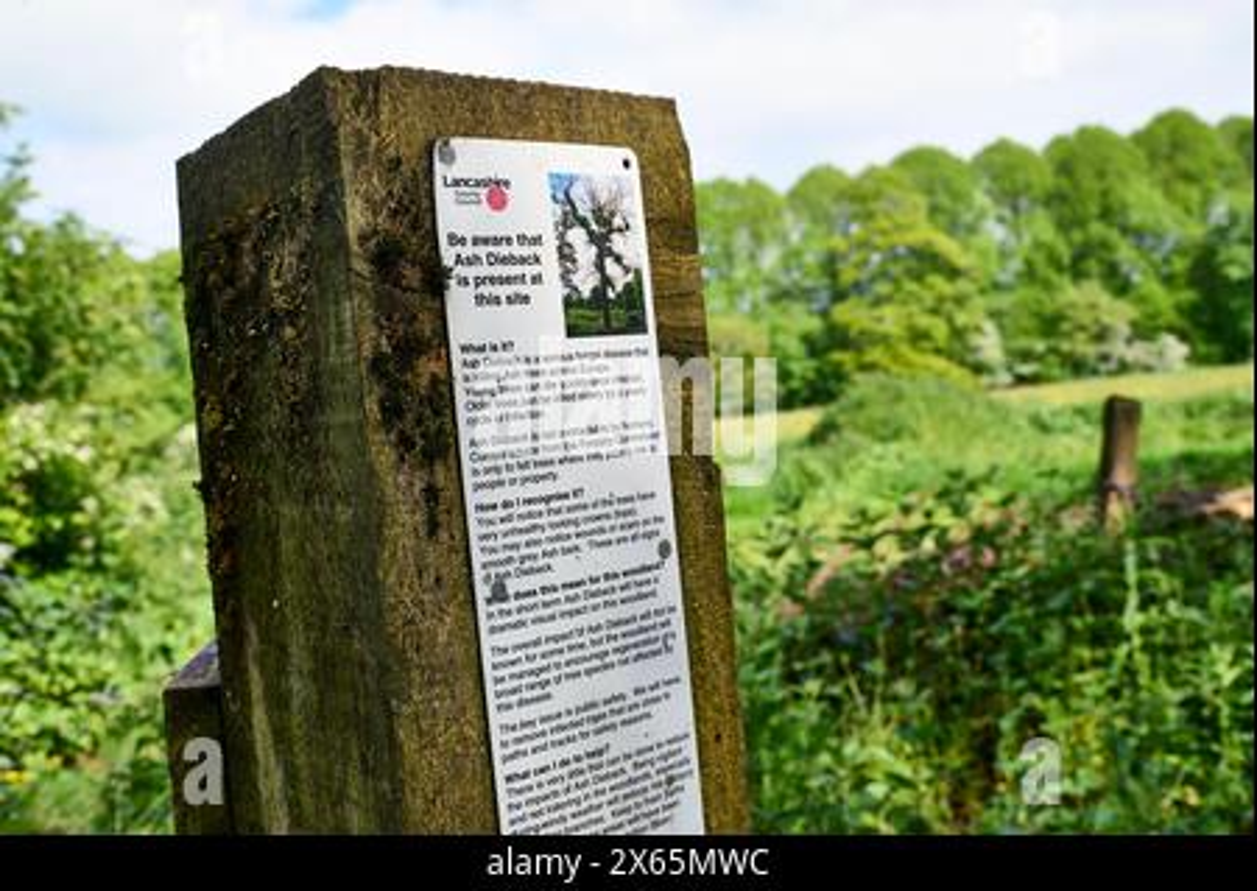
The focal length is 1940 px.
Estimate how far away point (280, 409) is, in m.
0.647
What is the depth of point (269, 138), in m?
0.647
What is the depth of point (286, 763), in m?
0.661
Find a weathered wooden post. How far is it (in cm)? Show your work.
Position in the image: (412, 470)
Edges: (389, 68), (506, 828)
Size in pixels = sqrt((506 - 389)^2 + (828 - 68)^2) = 769 px
Actual size: about 25.5 cm
Distance from the camera = focal length * actual size / size in pixels = 1940 * 25.5 / 769 = 64.3 cm
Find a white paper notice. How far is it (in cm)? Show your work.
Position in the image: (568, 487)
Edges: (529, 146), (607, 828)
Size in pixels = sqrt((607 - 529)^2 + (828 - 146)^2) = 686 px
Actual size: about 23.5 cm
Distance from the camera = focal length * actual size / size in pixels = 1940 * 23.5 / 686 = 66.5 cm
